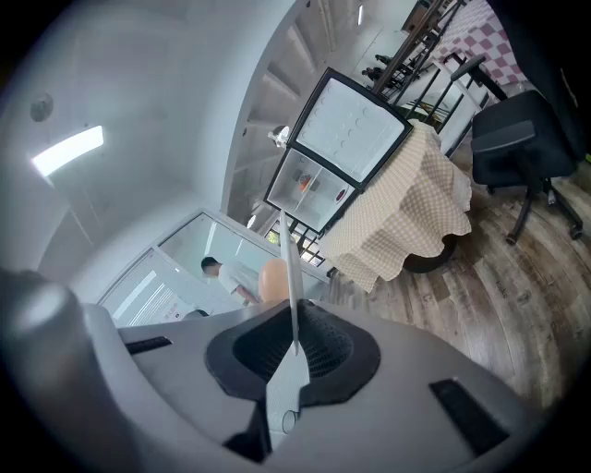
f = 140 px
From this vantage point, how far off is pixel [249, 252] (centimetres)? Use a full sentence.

Pixel [249, 252] has a depth from the camera of 203.8 centimetres.

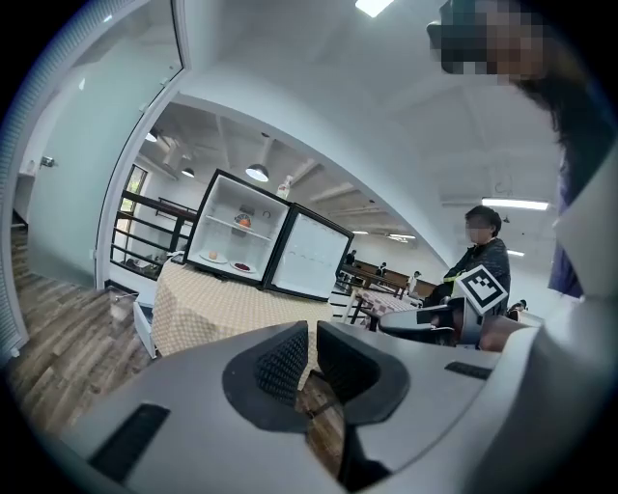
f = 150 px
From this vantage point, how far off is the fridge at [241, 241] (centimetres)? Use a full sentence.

The fridge at [241, 241] has a depth from the camera of 86.3 centimetres.

